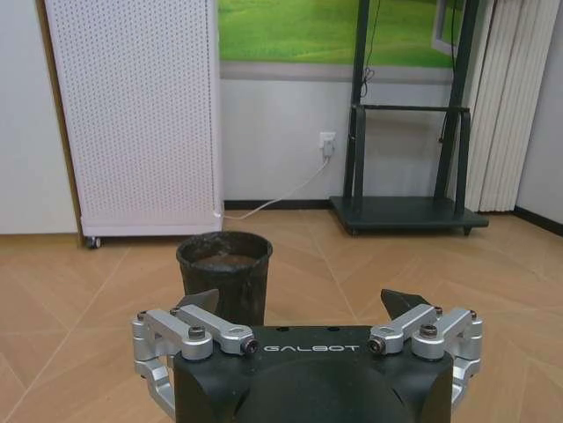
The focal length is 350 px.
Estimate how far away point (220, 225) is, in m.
1.466
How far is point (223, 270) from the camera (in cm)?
73.2
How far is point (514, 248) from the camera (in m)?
1.543
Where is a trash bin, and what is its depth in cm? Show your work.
Pixel: (224, 276)
Endpoints: (181, 270), (266, 281)
Apparent span = √((266 − 181)² + (281 − 270)²) = 86 px
Physical span ≈ 19.9 cm
Distance from the camera = focal length × physical span ÷ apparent span = 350 × 19.9 ÷ 86 = 81.0 cm
